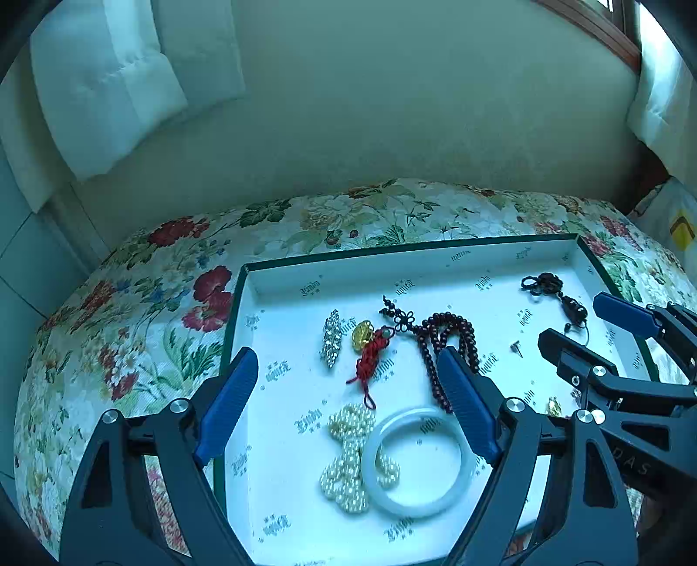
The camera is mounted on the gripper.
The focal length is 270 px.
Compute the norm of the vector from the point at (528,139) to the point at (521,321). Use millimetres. Around 381 millimetres.
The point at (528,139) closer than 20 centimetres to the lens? no
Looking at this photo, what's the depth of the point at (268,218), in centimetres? About 33.1 centimetres from the camera.
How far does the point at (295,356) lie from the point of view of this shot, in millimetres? I'd say 184 millimetres.
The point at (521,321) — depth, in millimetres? That's 186 millimetres.
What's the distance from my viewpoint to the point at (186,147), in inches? It's about 12.6 inches away.
